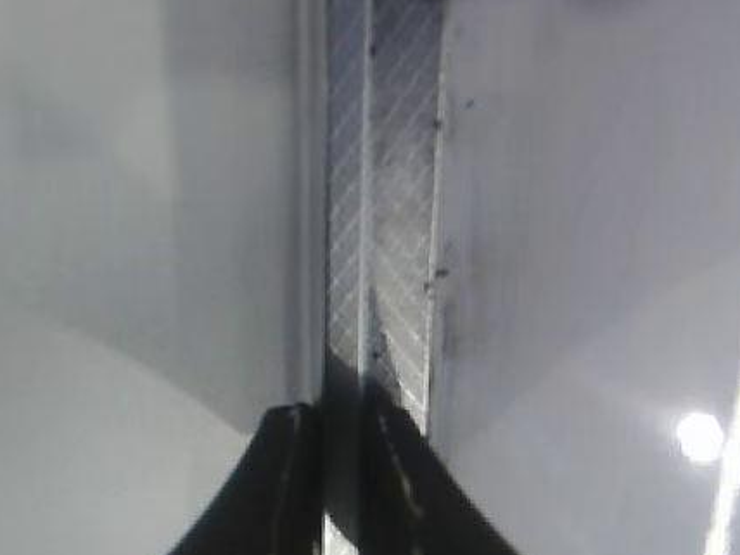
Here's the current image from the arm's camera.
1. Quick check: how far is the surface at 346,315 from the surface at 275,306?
1.0 centimetres
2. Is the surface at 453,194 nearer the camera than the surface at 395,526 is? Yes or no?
no
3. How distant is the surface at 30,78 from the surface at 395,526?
6.6 centimetres
